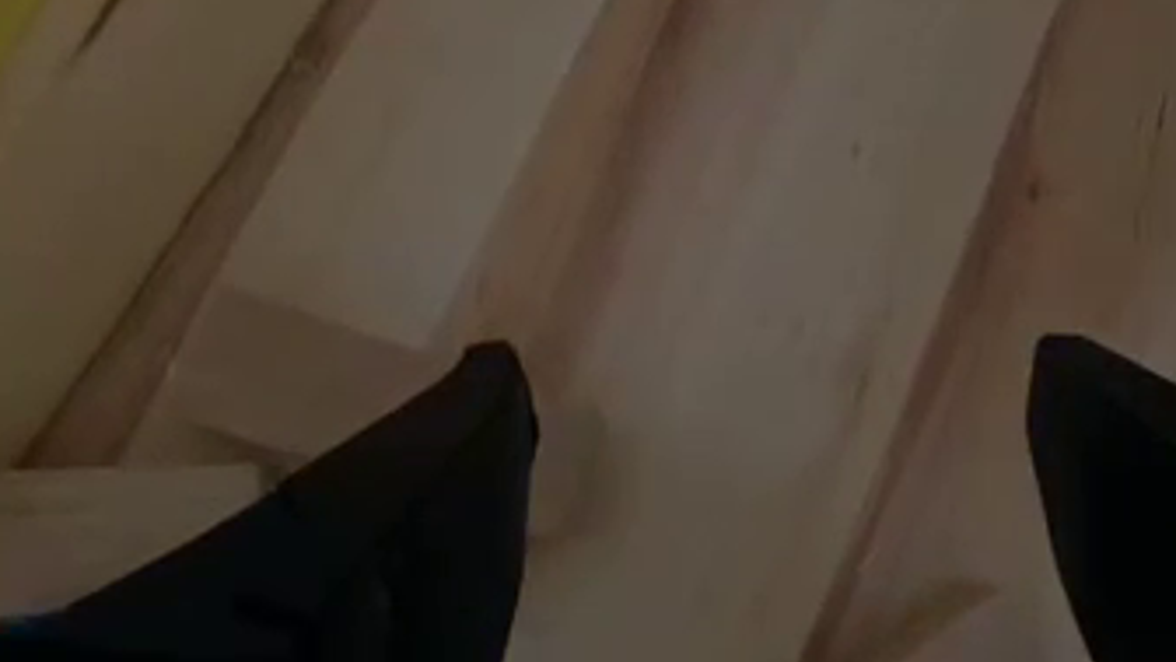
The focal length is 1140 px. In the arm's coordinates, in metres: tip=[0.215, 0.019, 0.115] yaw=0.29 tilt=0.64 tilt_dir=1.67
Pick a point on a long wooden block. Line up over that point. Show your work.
Long wooden block: pixel (453, 96)
Where the gripper would land: (656, 474)
Error right in the picture ≈ -0.044 m
Error up in the picture ≈ 0.077 m
Picture right, in the arm's axes = (cos(yaw), sin(yaw)) = (cos(0.29), sin(0.29)) = (0.958, 0.286)
Picture up, in the arm's axes = (-sin(yaw), cos(yaw)) = (-0.286, 0.958)
Move = error right × picture right + error up × picture up = -0.044 × (0.958, 0.286) + 0.077 × (-0.286, 0.958) = (-0.064, 0.061) m
Goal = tip + move = (0.215, 0.019) + (-0.064, 0.061) = (0.151, 0.080) m
Distance to move = √((-0.064)² + 0.061²) = 0.088 m
Lined up before the move (within 0.02 m)? 0.088 ≥ 0.02, so no
